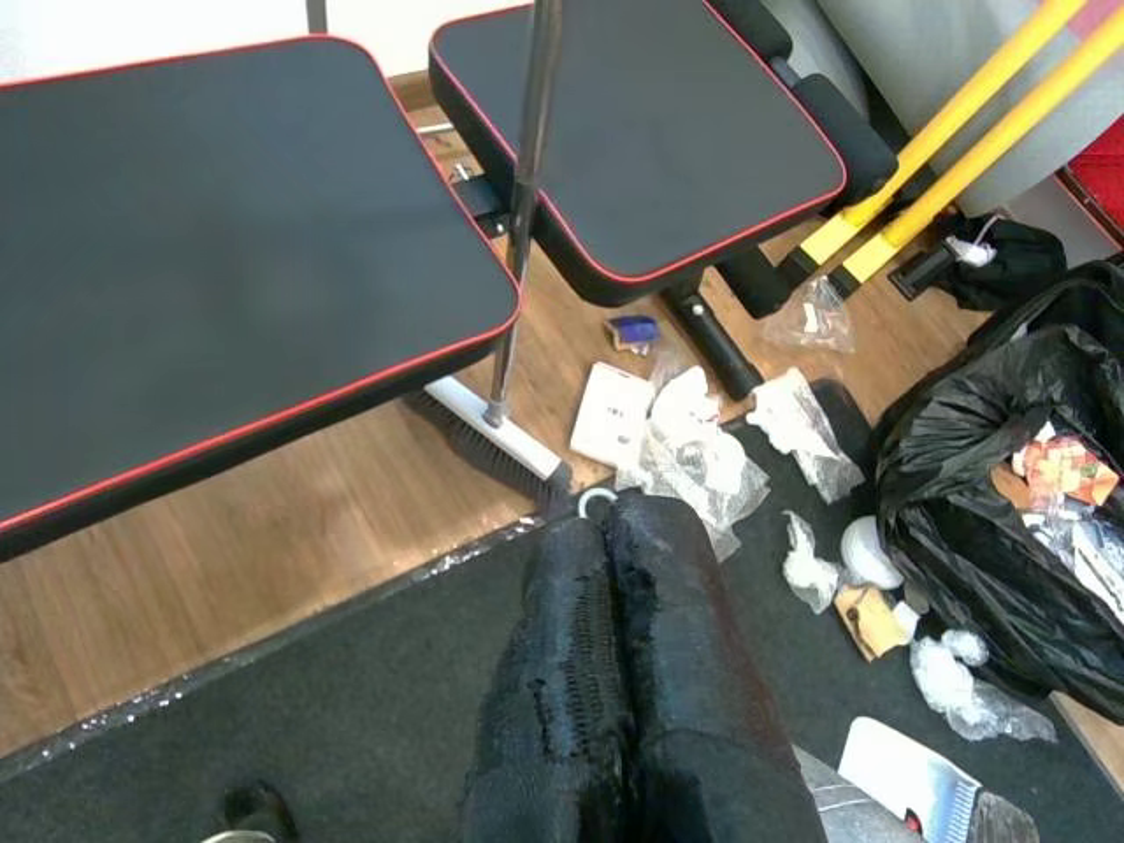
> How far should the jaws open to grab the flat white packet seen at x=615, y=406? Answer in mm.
90
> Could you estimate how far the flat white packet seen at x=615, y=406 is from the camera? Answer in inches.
37.2
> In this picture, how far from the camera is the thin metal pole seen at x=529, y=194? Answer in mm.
457
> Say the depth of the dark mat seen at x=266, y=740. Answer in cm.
69.2
